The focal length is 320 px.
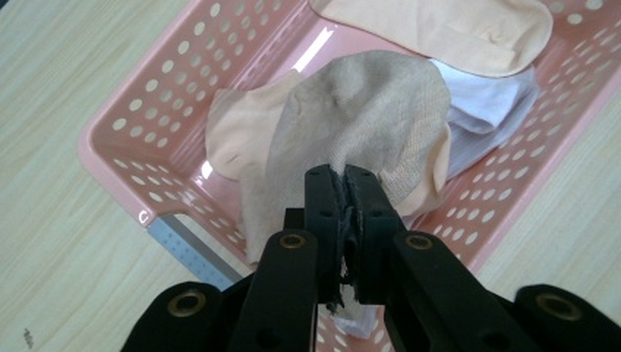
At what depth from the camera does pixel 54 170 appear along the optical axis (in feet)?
0.865

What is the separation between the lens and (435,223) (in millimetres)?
225

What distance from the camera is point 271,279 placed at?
0.061m

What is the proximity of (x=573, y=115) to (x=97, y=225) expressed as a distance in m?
0.334

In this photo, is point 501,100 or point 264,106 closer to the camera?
point 501,100

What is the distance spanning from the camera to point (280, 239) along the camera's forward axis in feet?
0.245

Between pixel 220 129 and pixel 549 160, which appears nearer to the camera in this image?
pixel 549 160

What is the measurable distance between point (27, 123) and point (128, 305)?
0.583 ft

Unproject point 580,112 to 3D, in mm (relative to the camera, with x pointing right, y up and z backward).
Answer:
(140, 33, -163)

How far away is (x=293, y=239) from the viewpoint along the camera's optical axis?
7.6 cm

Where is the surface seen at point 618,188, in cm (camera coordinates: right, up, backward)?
(23.1, -0.9, -23.7)

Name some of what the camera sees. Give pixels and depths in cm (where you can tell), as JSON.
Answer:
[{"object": "brown sock", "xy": [352, 116]}, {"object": "pink basket", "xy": [132, 147], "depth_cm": 21.0}]

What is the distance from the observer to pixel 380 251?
0.082 metres

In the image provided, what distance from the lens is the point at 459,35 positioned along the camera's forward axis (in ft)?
0.804

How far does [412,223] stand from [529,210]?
92 mm

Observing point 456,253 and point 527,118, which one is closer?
point 456,253

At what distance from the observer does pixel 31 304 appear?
0.255 meters

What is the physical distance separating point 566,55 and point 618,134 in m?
0.075
